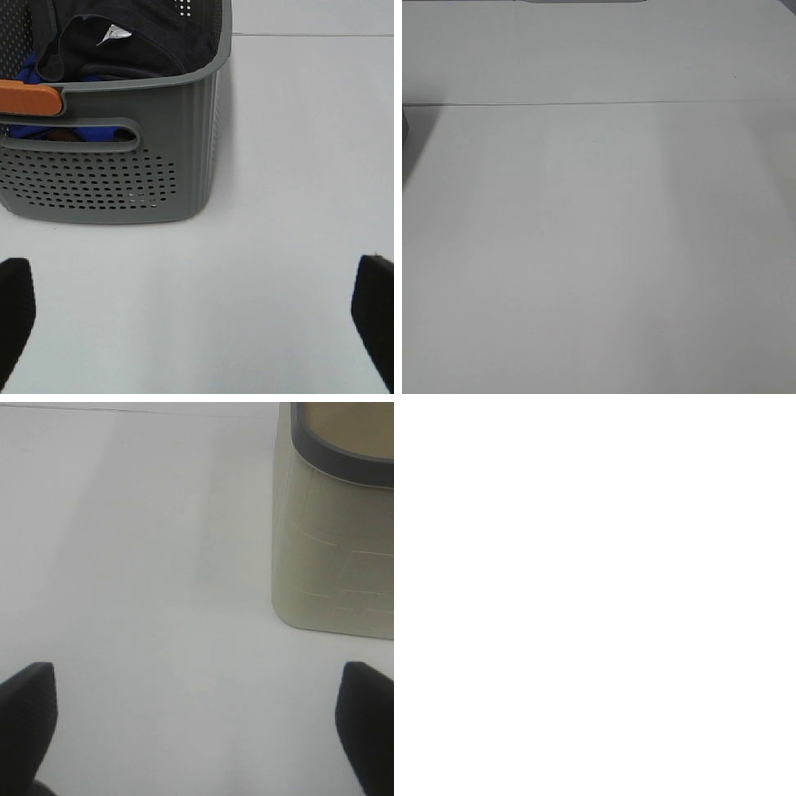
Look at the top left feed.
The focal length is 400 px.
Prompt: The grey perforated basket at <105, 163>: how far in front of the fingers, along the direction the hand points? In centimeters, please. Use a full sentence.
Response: Along the tool axis, the grey perforated basket at <105, 163> sits beyond the tool tip by 23.4 centimeters.

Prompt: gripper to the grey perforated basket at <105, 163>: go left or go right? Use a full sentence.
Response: Aligning the TCP with the grey perforated basket at <105, 163> requires a shift to the left.

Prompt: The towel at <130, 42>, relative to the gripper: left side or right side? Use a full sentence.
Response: Measured against the claw, the towel at <130, 42> lies left.

